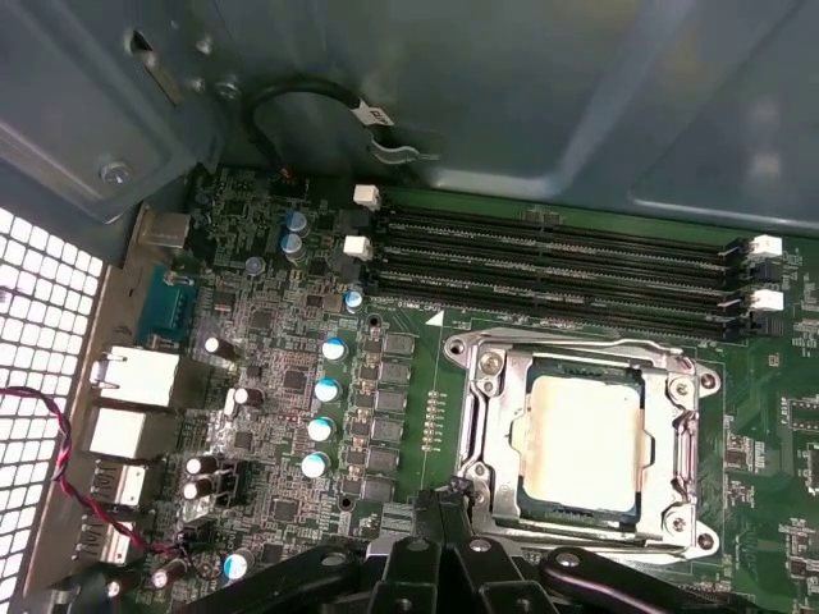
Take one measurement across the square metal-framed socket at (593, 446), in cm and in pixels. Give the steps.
True span ≈ 8.4 cm
Edges: (461, 435), (697, 456)
Apparent span = √((697 - 461)² + (456 - 435)²) = 237 px
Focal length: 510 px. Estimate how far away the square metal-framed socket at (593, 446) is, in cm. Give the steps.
Depth = focal length × true span / apparent span = 510 × 8.4 / 237 = 18.1 cm
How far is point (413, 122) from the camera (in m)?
0.171
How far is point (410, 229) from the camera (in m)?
0.201
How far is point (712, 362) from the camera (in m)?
0.191
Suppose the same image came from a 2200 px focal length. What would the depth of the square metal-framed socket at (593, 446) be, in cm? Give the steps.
Depth = focal length × true span / apparent span = 2200 × 8.4 / 237 = 78.0 cm
